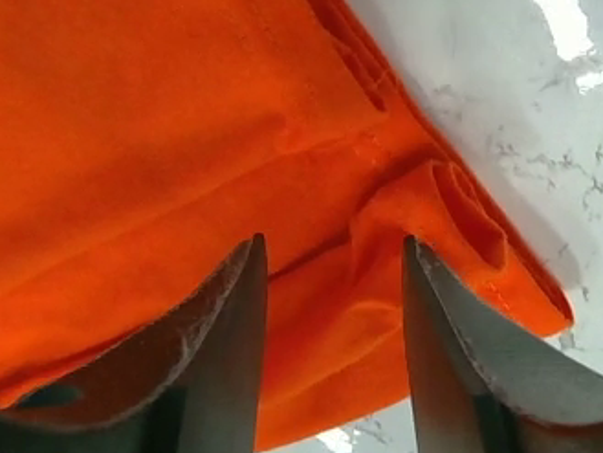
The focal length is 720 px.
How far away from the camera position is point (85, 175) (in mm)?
194

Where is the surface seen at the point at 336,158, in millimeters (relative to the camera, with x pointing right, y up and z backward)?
(9, 18, -184)

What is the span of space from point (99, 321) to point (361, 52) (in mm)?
129

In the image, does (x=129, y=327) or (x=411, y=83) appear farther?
(x=129, y=327)

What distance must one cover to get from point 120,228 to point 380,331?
78 mm

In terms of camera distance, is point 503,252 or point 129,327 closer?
point 503,252

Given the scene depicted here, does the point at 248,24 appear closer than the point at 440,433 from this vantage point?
No

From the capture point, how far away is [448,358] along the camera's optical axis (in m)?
0.091

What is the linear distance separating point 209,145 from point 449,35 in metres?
0.066

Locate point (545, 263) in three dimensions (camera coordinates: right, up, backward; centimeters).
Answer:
(7.1, -1.1, -20.7)

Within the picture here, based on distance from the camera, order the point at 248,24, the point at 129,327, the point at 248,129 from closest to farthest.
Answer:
1. the point at 248,24
2. the point at 248,129
3. the point at 129,327

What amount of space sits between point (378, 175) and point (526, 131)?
39 mm

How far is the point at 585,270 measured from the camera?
0.208 m

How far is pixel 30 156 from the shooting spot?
19.1 cm

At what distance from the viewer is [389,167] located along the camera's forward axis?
0.182 metres

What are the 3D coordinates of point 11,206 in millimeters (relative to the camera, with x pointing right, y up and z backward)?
(-80, 6, -203)

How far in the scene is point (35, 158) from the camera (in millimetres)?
191

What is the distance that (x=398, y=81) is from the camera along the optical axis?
17.0cm

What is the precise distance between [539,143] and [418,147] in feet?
0.103

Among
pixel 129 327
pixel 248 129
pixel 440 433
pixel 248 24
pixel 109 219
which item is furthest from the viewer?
pixel 129 327

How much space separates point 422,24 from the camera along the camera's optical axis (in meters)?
0.160

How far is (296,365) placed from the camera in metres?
0.196
